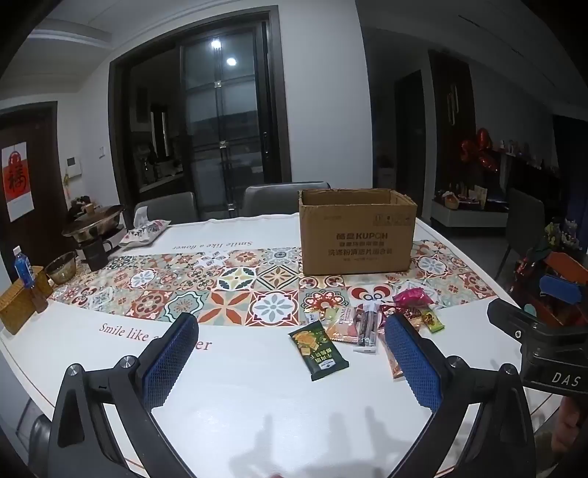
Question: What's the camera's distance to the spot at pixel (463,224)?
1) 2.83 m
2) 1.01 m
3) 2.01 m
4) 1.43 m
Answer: 3

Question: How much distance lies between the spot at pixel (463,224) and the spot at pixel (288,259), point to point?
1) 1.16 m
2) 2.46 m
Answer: 2

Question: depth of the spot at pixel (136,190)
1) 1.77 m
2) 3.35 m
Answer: 1

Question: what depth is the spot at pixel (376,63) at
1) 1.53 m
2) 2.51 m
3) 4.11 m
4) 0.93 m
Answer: 2

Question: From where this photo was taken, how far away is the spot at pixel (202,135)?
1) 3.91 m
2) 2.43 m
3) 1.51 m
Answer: 3

